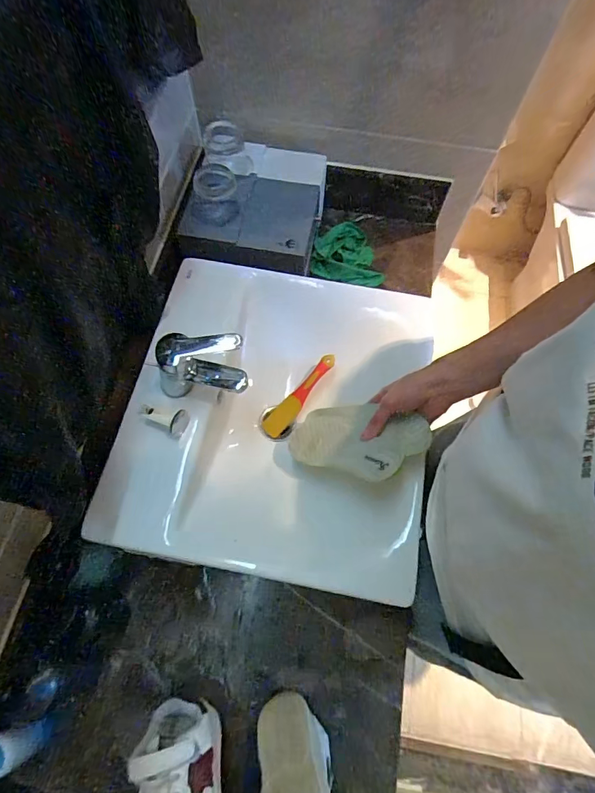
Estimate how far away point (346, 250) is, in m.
0.813
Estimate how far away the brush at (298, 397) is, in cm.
68.5
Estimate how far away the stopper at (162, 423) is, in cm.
57.4
